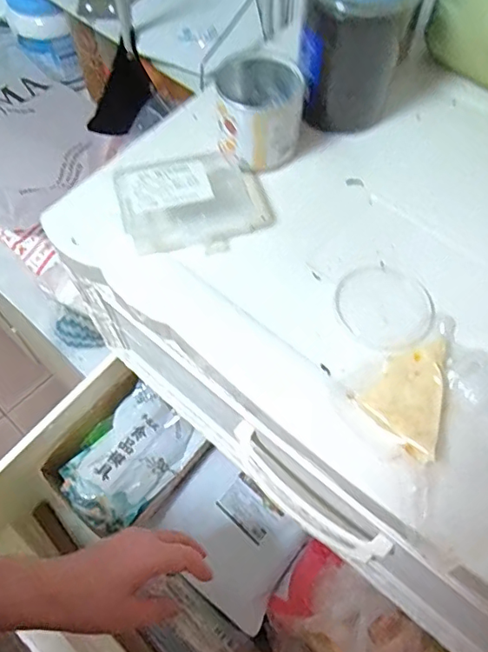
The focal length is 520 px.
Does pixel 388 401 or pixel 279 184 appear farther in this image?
pixel 279 184

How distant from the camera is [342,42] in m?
0.39

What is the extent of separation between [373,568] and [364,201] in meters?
0.32

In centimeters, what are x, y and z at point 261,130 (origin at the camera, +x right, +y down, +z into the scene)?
(1.4, -15.1, 40.0)

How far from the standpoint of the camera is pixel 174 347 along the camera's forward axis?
40.2 centimetres

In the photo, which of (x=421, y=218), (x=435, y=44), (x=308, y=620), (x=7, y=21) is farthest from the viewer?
(x=7, y=21)

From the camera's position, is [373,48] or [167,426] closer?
[373,48]

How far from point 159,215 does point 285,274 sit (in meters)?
0.10

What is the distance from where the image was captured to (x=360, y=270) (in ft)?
1.29

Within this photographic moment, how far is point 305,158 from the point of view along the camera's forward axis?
445 millimetres

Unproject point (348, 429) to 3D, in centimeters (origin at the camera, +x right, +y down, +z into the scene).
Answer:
(6.7, 6.6, 32.8)

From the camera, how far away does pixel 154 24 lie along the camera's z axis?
630 mm

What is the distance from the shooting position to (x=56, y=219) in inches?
16.00

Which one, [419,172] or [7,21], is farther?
[7,21]

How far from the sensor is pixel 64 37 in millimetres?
881

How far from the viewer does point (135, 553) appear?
395mm

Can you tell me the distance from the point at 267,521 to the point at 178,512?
10.7 cm

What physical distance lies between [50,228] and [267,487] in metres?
0.31

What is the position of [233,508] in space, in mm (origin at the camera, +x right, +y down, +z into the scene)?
(-12, 210, 593)

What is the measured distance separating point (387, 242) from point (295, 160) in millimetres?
111

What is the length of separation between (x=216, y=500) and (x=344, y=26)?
1.602 feet

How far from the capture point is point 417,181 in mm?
433

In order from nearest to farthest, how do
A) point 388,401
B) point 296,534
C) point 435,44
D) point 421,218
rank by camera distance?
point 388,401
point 421,218
point 435,44
point 296,534
